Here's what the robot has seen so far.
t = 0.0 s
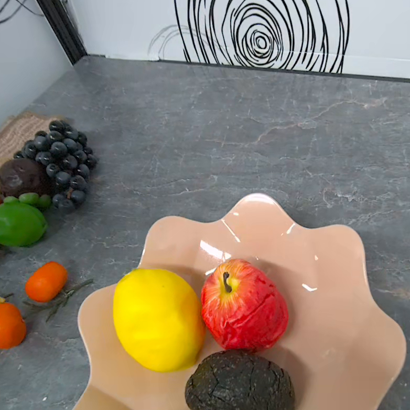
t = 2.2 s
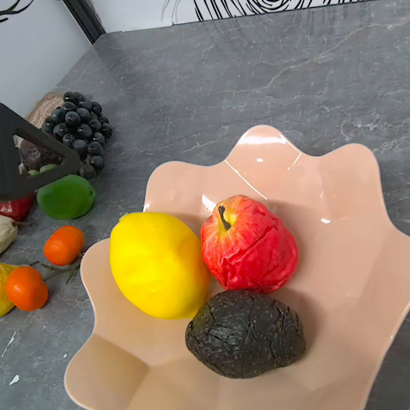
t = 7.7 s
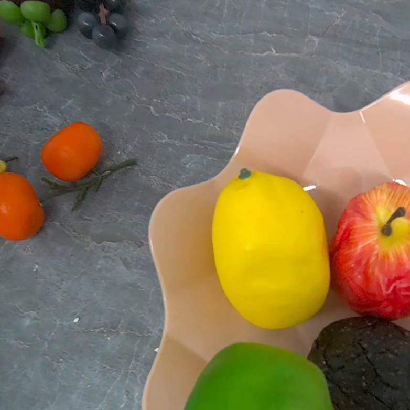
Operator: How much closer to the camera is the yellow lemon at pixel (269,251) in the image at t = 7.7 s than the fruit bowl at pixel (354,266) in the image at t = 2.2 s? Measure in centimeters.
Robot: 8.9 centimetres
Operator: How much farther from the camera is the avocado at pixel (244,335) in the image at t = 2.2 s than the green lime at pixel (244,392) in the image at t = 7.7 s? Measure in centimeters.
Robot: 13.7 centimetres
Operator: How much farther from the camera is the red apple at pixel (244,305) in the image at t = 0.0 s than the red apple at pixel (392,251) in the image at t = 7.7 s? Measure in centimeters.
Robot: 9.2 centimetres
